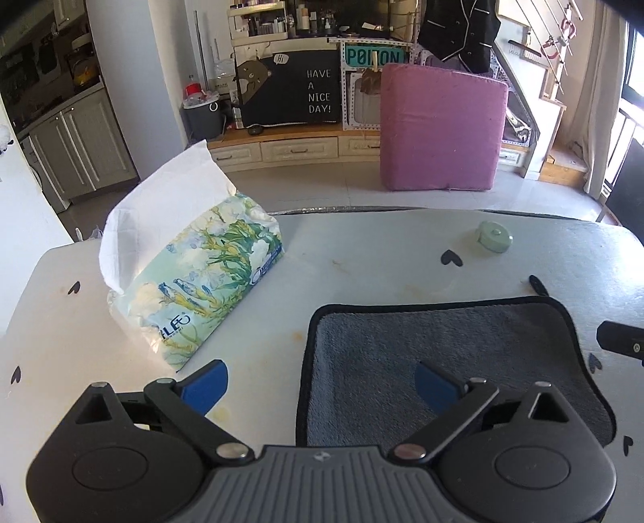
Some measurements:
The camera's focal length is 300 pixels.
distance camera point 275,131
Answer in feet. I'd say 5.5 feet.
What is the direct line distance between point 310,114 and point 121,378 in feet? Just about 6.0 feet.
What's the distance from my viewpoint to point 193,115 in feet? Around 5.1 feet.
Please tell me the depth of point 310,114 as seen from the camera. Answer in feet. Point 310,114 sits about 5.3 feet away.
how far away is point 500,231 from the camera in this shot
Answer in feet. Around 1.1 feet.
Based on this photo, what's the distance between point 500,231 and point 169,124 in feet? That's roughly 6.4 feet.
Would you say point 169,124 is behind point 121,378, depth-wise, from the camera's view? Write 1 for yes and 0 for no. 1
